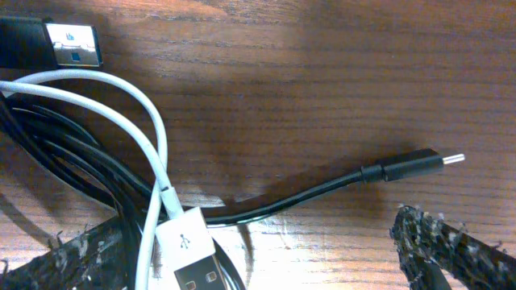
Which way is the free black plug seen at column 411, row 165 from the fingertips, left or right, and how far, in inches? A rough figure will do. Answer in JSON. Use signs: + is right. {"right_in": 2}
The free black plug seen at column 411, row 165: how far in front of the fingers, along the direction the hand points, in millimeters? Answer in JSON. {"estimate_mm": 9}
